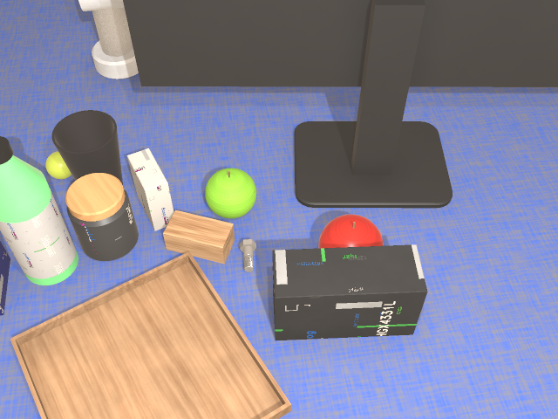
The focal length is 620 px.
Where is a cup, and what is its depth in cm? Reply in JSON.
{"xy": [87, 138], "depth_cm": 85.3}
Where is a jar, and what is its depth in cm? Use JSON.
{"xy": [102, 216], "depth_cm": 73.1}
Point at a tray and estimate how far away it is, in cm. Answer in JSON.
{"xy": [149, 355], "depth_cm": 70.9}
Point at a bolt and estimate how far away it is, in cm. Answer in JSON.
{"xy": [248, 253], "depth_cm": 78.6}
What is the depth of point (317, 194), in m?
0.858
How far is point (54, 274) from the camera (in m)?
0.762
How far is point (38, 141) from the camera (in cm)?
93.9
